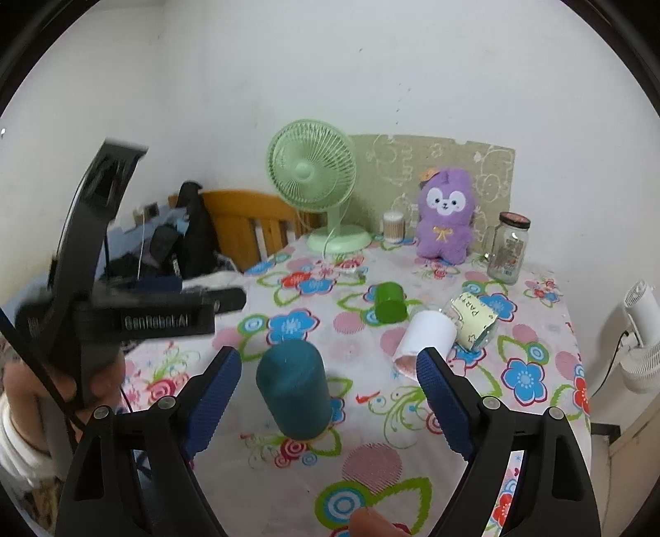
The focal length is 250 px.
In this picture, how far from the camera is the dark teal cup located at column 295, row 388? Estimated at 18.4 centimeters.
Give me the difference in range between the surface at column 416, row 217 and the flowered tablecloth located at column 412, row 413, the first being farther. Roughly 39.0 centimeters.
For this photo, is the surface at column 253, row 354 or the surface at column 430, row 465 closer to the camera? I'd say the surface at column 430, row 465.
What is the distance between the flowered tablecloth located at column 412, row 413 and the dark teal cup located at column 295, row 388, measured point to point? Estimated: 15.5 centimeters.
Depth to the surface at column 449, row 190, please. 50.9 centimeters.
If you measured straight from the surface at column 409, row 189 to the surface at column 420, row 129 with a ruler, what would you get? That's roughly 16.5 centimeters.
